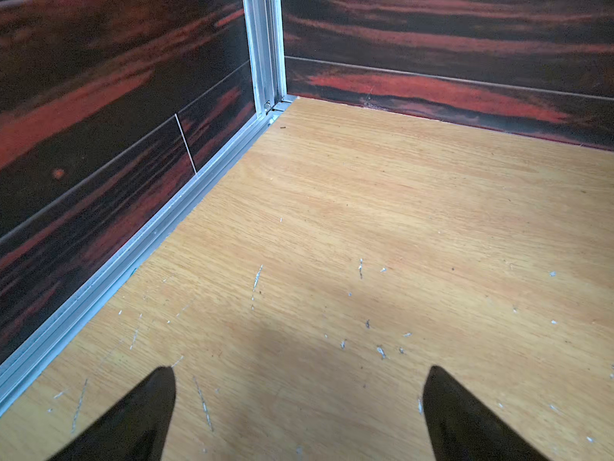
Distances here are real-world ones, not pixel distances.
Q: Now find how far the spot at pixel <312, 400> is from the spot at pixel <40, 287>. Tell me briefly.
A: It comes to 0.247 meters.
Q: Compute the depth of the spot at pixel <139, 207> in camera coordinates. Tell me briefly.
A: I'd say 0.282 meters.
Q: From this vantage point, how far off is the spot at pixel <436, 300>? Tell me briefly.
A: Approximately 0.196 meters.
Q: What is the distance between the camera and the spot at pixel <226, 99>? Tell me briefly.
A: Roughly 0.364 meters from the viewpoint.
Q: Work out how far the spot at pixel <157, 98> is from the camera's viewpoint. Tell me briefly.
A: Estimated at 0.266 meters.
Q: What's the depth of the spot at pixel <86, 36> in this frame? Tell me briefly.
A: Around 0.194 meters.
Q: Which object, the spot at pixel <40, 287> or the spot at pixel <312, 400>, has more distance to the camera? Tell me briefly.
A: It's the spot at pixel <40, 287>.
